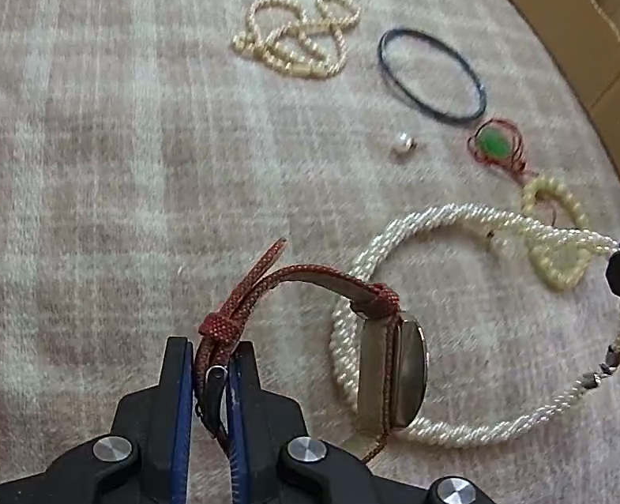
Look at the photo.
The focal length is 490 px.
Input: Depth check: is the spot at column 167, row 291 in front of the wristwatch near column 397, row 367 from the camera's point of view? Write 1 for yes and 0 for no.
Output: 0
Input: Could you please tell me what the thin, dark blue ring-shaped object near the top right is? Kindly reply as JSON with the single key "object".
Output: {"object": "bangle"}
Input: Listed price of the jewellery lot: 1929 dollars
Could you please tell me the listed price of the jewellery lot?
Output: 1929 dollars
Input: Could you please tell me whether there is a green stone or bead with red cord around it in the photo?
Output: Yes, there is a green stone or bead with red cord around it.
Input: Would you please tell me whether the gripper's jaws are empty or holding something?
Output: Holding something
